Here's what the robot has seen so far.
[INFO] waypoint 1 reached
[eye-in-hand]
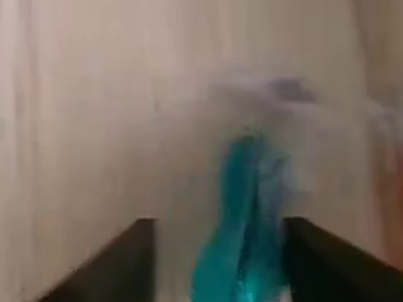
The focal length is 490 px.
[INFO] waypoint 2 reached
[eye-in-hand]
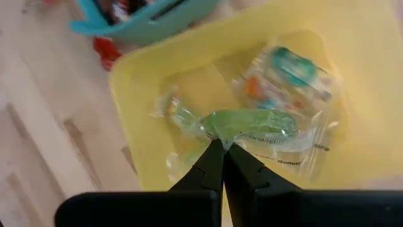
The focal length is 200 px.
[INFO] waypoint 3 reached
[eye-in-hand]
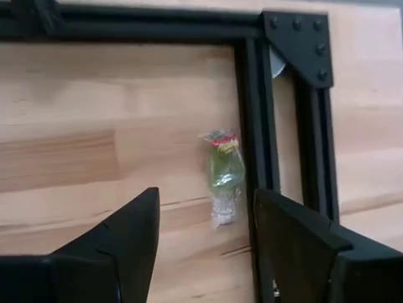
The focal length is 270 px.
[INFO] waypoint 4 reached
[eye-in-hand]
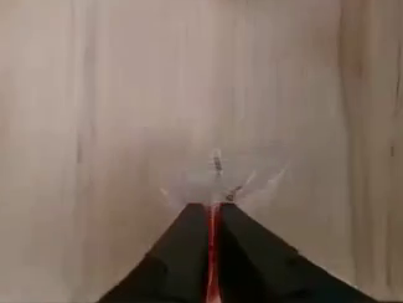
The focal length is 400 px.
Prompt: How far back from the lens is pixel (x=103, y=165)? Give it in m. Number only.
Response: 0.121

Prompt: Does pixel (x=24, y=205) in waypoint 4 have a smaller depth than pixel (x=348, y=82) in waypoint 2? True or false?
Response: True

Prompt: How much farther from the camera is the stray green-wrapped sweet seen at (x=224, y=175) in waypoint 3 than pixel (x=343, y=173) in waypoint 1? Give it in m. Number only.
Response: 0.105

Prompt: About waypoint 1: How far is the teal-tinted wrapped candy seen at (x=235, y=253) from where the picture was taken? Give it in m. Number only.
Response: 0.109

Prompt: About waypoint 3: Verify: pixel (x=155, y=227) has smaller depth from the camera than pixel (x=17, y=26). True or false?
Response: True

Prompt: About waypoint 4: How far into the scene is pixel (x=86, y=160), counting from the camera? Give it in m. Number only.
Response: 0.120

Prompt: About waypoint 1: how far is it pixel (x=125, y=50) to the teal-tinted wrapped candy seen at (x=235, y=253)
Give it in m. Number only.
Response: 0.053

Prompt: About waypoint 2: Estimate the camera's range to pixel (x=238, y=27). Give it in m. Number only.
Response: 0.152

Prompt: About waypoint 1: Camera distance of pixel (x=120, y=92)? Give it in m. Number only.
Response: 0.114

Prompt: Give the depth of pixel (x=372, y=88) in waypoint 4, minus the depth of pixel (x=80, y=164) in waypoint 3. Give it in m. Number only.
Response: -0.056

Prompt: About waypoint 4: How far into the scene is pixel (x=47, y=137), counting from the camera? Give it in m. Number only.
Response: 0.120

